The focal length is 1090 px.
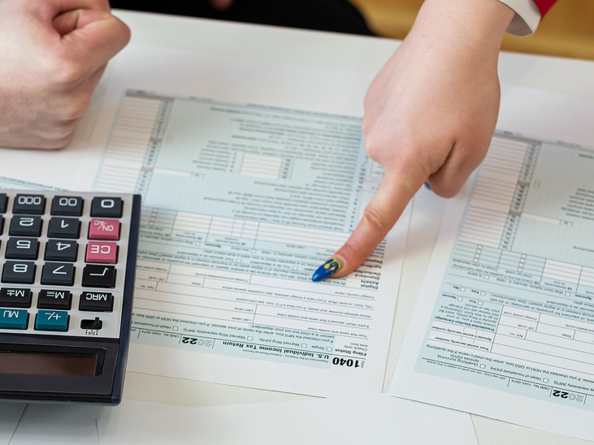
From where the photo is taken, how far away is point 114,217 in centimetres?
79

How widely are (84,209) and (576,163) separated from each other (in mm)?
405

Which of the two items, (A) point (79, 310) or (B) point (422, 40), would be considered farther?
(B) point (422, 40)

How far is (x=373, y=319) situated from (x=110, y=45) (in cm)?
31

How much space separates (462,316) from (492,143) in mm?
189

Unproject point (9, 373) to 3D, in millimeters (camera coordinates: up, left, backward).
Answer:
(-97, 186, -688)

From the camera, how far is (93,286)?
748 millimetres

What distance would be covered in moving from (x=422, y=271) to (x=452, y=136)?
0.10 metres

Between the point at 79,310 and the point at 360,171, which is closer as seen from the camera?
the point at 79,310

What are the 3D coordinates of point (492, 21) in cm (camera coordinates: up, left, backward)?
(15, -15, -88)

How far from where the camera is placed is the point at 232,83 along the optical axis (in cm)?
95

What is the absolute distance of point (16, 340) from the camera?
710 millimetres

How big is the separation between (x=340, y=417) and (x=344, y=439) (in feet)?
0.06

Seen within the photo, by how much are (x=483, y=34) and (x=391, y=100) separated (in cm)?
9

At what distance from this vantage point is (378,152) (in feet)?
2.77

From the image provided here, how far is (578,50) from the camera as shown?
234cm

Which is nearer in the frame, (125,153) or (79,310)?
(79,310)

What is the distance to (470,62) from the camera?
864 millimetres

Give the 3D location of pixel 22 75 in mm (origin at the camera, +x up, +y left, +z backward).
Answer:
(115, 215, -848)

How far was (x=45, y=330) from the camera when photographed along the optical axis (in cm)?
72

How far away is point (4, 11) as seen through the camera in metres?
0.89
